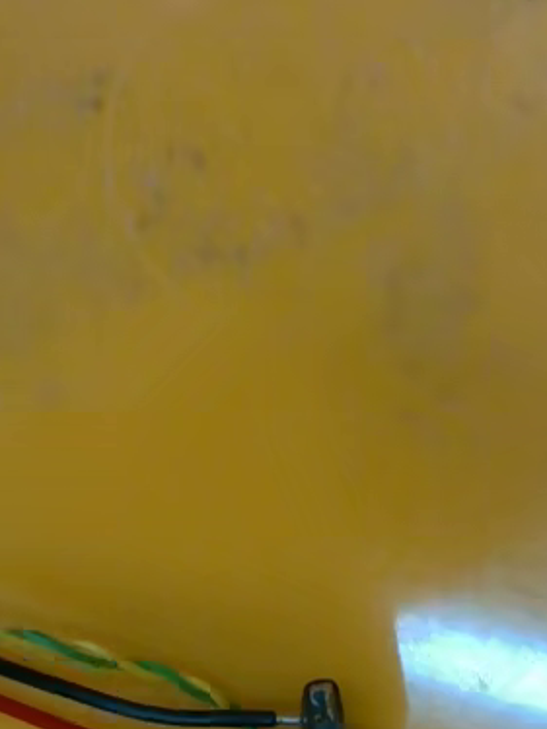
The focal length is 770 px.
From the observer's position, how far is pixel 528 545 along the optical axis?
0.089 m

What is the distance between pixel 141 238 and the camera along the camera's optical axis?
76 millimetres

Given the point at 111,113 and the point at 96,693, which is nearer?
the point at 111,113

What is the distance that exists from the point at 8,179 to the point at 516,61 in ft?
0.157

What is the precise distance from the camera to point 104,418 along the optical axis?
0.083 meters

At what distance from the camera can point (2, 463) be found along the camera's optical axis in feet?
0.278

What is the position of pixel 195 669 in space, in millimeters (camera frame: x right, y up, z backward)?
(-10, -39, -95)

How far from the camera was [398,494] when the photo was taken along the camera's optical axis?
8.6 centimetres

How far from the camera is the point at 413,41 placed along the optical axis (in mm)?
69

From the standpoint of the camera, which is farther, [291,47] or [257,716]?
[257,716]

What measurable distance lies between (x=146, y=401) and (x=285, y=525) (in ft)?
0.070

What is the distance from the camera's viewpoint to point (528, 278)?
7.7 cm

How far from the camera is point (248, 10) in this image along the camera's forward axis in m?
0.069

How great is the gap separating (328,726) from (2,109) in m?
0.081

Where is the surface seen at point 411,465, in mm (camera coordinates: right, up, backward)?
(15, -11, -85)

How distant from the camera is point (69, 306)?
0.078 metres

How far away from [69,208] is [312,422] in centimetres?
3.3

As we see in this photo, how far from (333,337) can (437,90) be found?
2.5 centimetres

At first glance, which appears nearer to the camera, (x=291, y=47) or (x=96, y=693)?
(x=291, y=47)

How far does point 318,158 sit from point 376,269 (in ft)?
0.040

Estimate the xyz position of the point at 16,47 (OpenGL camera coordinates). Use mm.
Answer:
(-22, 28, -70)
